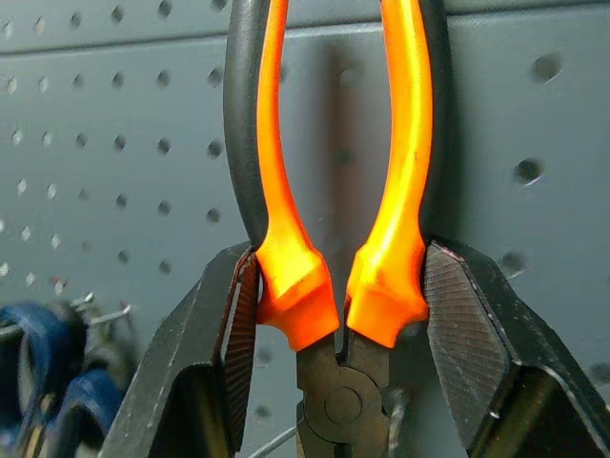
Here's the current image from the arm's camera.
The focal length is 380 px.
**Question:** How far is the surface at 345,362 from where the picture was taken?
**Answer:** 8.8 cm

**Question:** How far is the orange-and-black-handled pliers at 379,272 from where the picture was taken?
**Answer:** 8.3 cm

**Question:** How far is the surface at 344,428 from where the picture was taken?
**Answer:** 8.9 cm

